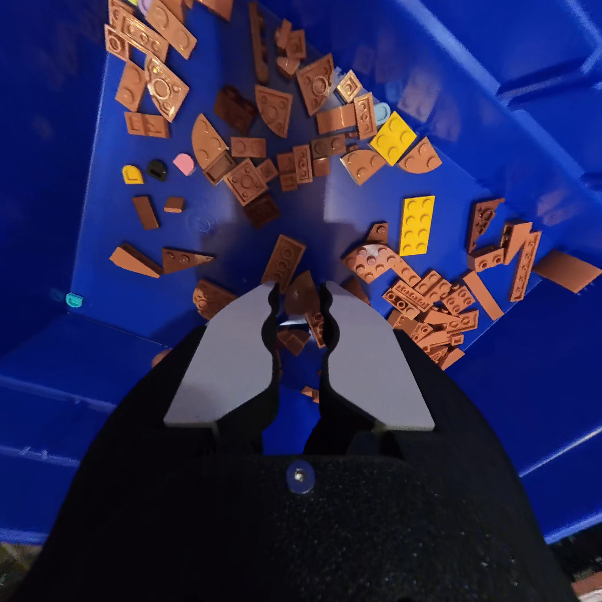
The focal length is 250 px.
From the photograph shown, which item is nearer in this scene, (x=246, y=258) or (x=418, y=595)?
(x=418, y=595)

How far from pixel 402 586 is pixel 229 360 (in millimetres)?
62

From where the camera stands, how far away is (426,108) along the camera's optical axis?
0.101m

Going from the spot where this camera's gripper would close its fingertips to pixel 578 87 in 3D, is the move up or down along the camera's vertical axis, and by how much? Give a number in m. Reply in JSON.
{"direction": "up", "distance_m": 0.043}

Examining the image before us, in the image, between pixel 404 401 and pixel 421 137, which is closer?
pixel 404 401

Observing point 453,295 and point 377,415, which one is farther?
point 453,295

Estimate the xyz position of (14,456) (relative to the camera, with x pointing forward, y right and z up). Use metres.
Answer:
(0.104, -0.118, -0.064)

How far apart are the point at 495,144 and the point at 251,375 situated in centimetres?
12.5

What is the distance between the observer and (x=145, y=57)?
104mm

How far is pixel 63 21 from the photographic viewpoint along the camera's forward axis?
0.272 feet

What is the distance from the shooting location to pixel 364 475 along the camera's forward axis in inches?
1.98

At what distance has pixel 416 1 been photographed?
65 millimetres

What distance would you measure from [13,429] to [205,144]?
15.2 centimetres

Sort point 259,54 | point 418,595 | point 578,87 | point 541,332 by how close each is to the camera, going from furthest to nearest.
point 541,332 → point 259,54 → point 578,87 → point 418,595

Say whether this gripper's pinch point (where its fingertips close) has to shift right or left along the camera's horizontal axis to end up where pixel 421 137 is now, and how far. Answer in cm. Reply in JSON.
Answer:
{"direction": "right", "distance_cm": 6.0}

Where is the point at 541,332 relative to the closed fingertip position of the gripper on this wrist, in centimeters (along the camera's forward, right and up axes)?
(1.4, 15.2, -2.8)

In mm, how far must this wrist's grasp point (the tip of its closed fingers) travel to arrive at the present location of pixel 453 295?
100

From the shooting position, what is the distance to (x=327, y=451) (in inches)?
6.48

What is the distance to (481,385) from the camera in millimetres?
178

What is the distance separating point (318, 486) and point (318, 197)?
0.409 ft

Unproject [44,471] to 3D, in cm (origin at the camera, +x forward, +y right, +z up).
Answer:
(10.5, -10.7, -7.1)

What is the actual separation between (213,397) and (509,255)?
17.7 centimetres

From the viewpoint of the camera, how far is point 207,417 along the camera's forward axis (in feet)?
0.209

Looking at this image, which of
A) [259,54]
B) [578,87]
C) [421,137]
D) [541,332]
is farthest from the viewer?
[541,332]

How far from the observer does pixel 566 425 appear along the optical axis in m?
0.135

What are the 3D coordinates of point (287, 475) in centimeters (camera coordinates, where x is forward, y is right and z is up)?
(5.1, -0.3, -3.5)

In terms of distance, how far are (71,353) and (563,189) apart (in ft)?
0.817
